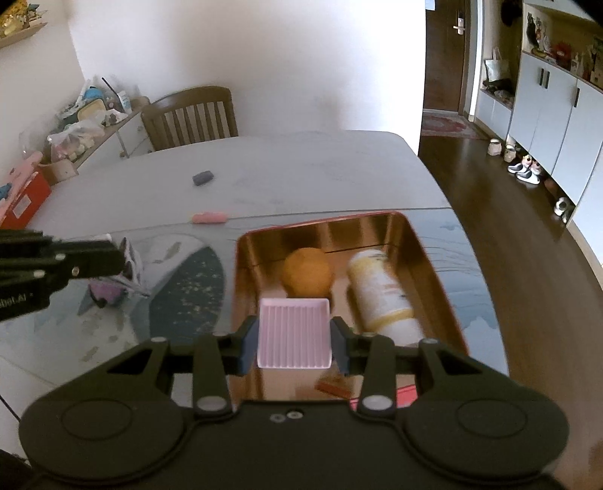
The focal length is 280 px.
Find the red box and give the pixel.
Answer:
[430,260]

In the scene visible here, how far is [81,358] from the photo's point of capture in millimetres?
266

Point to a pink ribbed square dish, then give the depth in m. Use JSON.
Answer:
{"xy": [293, 333], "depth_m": 0.143}

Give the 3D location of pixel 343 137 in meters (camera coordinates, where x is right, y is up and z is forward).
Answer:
(0.097, 0.244, 0.532)

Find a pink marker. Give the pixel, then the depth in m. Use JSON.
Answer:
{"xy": [210, 218], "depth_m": 0.396}

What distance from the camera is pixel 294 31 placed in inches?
33.44

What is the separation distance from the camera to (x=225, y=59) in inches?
36.91

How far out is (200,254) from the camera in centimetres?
36.3

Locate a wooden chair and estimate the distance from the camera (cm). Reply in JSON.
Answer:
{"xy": [190, 117], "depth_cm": 108.9}

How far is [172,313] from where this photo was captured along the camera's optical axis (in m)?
0.30

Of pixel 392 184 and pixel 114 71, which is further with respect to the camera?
pixel 114 71

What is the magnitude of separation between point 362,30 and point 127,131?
1.05m

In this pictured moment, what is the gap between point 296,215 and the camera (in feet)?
1.28

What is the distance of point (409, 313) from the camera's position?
214 millimetres

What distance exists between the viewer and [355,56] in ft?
3.02

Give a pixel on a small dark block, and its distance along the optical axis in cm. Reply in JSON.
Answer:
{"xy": [202, 178], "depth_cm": 47.5}

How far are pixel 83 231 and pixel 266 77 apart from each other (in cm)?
95.5

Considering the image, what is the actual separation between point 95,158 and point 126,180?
41.1 cm

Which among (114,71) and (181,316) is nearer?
(181,316)

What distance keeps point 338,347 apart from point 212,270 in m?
0.26

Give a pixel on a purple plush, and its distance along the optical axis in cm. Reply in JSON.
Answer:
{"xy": [107, 292], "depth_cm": 29.4}

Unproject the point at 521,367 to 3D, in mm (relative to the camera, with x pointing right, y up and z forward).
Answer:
(919, -451, 797)

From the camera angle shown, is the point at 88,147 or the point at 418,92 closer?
the point at 88,147
